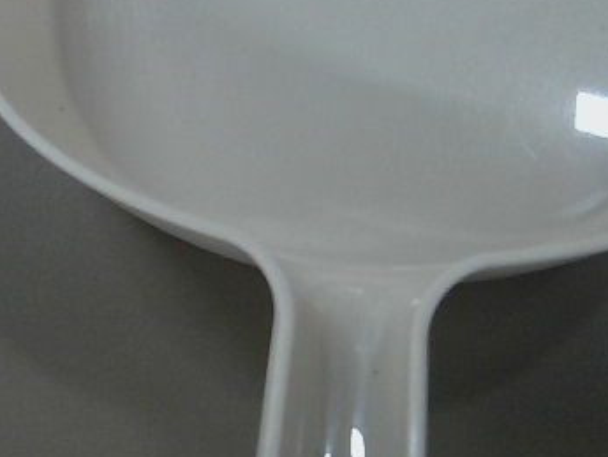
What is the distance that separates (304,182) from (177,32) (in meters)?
0.063

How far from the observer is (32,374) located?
22.5 centimetres

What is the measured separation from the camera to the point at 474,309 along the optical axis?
23.1 centimetres

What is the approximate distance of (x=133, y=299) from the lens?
0.758 feet

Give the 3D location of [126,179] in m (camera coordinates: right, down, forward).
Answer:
(-0.052, -0.014, 0.238)

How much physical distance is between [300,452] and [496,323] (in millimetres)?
84

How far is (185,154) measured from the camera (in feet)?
0.794

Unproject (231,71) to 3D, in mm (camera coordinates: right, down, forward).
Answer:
(-22, -48, 249)

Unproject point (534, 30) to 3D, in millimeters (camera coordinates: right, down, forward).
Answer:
(69, -59, 253)

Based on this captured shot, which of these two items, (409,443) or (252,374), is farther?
(252,374)

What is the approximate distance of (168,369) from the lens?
22.6 cm

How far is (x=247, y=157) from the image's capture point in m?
0.242

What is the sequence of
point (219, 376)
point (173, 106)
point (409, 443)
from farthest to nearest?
point (173, 106), point (219, 376), point (409, 443)

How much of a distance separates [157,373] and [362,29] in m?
0.120

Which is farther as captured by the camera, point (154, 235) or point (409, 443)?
point (154, 235)

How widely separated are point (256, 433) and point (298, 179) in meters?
0.073

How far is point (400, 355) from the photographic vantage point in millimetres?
173

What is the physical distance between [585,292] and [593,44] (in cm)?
7.5

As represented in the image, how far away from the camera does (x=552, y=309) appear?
9.10 inches

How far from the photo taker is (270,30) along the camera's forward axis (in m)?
0.253

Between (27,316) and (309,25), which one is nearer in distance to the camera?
(27,316)

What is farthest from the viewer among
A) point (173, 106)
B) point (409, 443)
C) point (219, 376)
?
point (173, 106)

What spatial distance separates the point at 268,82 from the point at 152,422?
0.346ft
